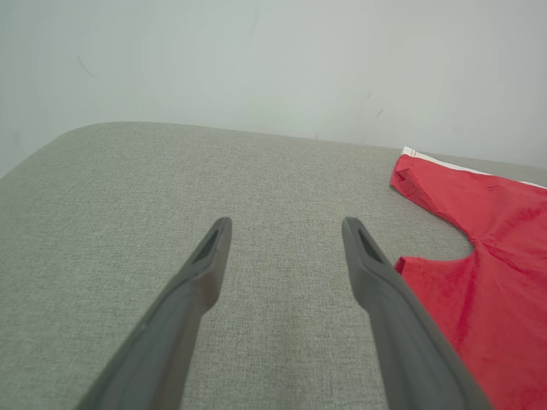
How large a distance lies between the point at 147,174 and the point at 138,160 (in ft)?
0.108

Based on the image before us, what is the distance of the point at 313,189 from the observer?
27.8 centimetres

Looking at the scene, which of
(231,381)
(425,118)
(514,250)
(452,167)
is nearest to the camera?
(231,381)

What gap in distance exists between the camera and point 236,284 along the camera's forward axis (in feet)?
0.625

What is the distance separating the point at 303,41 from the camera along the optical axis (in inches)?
18.45

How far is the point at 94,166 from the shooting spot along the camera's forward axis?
0.943 ft

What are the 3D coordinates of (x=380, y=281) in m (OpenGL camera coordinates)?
(0.029, -0.021, -0.075)

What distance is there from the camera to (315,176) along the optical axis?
0.982 feet

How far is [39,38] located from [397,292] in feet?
2.164

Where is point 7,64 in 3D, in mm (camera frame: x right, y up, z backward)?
(-481, 254, -481)

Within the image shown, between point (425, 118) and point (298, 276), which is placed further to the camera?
point (425, 118)

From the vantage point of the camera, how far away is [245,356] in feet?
0.524

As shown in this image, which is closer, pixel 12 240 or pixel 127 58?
pixel 12 240

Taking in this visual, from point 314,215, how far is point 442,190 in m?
0.157

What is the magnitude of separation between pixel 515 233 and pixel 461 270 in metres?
0.097

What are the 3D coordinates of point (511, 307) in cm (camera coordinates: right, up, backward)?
(17.4, -7.5, -19.3)

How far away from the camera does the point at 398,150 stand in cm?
40.0

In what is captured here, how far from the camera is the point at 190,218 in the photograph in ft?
0.763

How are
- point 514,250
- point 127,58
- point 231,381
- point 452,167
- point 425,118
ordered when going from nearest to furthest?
point 231,381 → point 514,250 → point 452,167 → point 127,58 → point 425,118

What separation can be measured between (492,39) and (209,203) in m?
0.580

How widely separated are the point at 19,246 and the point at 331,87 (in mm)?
500

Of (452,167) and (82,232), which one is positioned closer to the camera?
(82,232)

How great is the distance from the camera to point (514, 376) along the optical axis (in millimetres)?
160
